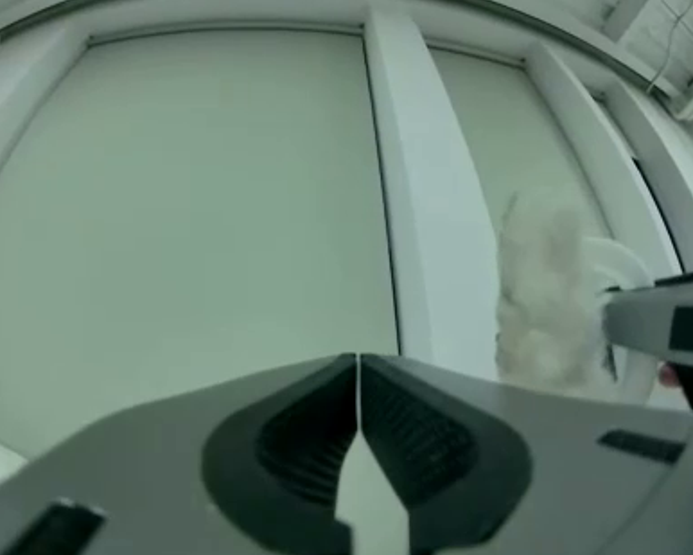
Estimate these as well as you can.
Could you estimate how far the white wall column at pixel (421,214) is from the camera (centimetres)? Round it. 61 centimetres
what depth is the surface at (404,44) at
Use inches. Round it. 33 inches
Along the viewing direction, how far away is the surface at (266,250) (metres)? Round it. 0.72 metres
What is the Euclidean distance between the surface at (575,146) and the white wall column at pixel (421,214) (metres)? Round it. 1.01 metres
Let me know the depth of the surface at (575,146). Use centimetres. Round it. 90 centimetres
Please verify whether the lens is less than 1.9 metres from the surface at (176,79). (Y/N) Y
